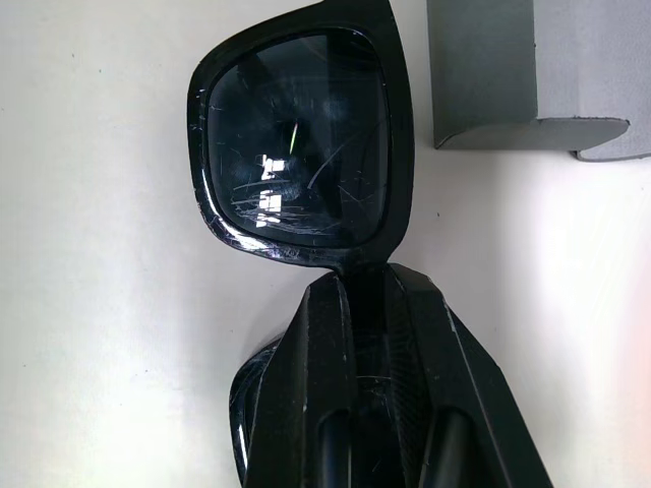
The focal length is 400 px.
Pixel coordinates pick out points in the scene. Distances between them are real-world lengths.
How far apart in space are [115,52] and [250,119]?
49 millimetres

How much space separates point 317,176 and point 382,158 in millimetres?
15

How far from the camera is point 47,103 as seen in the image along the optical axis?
103mm

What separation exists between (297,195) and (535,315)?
0.304 feet

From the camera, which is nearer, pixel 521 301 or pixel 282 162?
pixel 282 162

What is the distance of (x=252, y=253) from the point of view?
0.094m

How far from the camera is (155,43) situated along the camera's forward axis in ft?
0.358

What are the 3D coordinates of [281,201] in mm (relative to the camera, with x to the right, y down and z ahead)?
(-9, -9, 91)

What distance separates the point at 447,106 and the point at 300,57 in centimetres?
4.5

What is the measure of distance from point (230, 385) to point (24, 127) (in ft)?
0.287

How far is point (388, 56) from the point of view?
0.086 m

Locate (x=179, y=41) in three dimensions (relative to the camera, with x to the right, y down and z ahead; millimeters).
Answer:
(-39, -56, 110)

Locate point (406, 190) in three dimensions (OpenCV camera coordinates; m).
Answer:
(0.020, -0.012, 0.091)

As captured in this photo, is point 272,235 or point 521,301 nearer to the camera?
point 272,235

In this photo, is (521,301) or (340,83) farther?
(521,301)

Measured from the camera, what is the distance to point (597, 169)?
13.7cm

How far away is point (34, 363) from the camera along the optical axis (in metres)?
0.103

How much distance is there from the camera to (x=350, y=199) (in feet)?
0.297

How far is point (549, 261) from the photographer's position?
13.2 centimetres

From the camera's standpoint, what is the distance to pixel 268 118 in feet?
0.294

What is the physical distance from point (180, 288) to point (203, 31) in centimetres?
7.3
